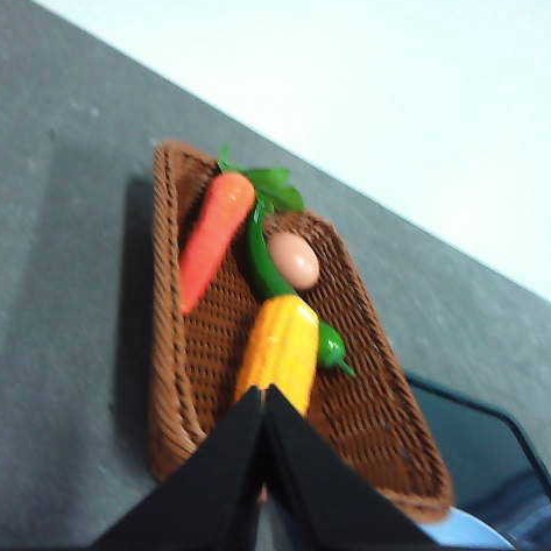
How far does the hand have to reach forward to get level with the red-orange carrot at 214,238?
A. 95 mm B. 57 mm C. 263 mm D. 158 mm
C
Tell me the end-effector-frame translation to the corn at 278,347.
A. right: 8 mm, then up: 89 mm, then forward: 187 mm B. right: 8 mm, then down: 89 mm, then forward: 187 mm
B
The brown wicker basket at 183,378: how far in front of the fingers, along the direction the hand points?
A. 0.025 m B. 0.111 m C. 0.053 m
B
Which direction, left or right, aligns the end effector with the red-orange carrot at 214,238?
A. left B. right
A
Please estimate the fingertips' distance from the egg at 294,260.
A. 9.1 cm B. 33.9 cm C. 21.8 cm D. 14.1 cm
B
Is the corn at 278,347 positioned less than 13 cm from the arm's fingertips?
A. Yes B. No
B
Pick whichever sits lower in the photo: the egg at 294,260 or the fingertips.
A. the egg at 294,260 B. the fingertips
B
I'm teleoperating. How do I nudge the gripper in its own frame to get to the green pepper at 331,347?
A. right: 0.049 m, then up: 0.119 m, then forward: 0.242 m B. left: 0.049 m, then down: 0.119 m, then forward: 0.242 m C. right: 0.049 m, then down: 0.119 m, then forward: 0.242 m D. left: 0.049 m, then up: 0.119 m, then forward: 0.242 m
C
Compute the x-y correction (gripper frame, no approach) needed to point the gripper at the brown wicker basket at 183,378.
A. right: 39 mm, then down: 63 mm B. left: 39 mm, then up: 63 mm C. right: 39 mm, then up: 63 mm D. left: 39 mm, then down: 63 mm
D
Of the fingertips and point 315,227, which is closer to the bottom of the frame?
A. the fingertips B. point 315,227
A
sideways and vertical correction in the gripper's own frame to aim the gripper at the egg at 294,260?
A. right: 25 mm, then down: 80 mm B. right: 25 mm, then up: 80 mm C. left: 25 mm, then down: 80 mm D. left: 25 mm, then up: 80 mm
A
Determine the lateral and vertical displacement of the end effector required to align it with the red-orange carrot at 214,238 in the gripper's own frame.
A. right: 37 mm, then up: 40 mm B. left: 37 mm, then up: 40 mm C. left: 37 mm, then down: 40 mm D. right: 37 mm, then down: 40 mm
C
